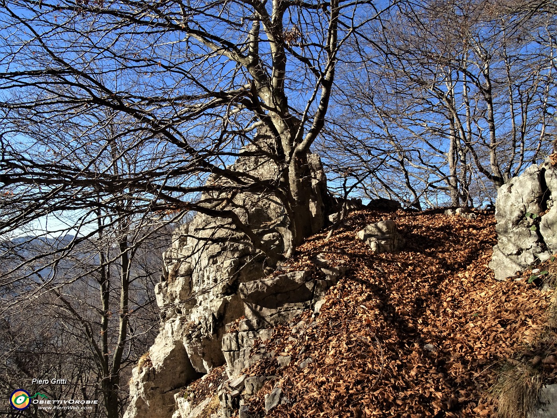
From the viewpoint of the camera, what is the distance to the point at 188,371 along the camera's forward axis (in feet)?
24.4

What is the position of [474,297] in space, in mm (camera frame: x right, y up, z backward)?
(2566, -1167, -4672)

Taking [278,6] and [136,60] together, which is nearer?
[136,60]

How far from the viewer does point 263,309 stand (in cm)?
512

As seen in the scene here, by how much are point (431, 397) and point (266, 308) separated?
7.85ft

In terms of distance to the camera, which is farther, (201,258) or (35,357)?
(35,357)

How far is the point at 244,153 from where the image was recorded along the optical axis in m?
5.89

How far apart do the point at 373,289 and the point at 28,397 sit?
12.1 m

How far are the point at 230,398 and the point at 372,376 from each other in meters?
1.76

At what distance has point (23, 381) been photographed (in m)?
12.2

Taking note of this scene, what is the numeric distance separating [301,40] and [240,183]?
2.37m

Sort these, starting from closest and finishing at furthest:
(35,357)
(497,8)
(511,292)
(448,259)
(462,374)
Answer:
(462,374) < (511,292) < (448,259) < (497,8) < (35,357)

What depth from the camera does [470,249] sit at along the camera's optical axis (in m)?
5.73

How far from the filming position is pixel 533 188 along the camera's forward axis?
5.01 metres

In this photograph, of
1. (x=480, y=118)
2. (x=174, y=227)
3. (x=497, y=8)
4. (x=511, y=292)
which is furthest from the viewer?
(x=174, y=227)

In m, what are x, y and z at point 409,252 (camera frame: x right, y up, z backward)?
(2.14, -0.71, -5.80)

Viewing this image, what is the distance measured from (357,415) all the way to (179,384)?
5157 millimetres

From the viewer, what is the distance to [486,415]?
10.5ft

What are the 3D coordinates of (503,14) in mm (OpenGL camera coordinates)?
(4179, 3610, -6613)

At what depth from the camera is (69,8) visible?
420 centimetres

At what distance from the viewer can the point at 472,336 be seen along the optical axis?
13.3 feet

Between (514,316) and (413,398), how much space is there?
164 cm

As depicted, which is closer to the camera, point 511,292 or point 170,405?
point 511,292
